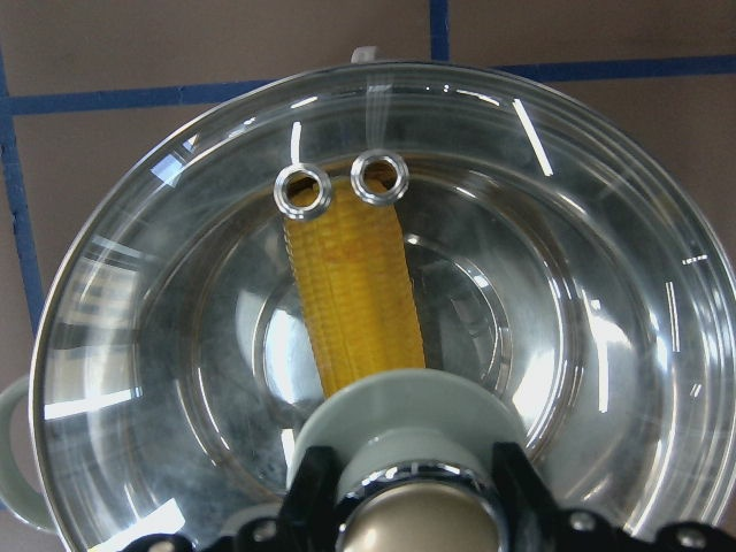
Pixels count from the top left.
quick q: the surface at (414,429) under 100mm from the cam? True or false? False
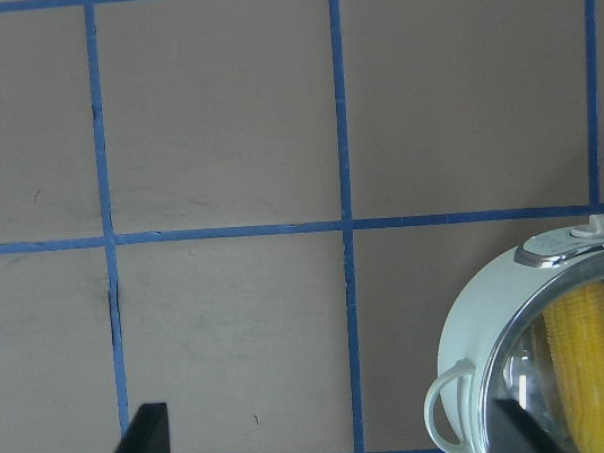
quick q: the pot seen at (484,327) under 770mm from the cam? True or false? True
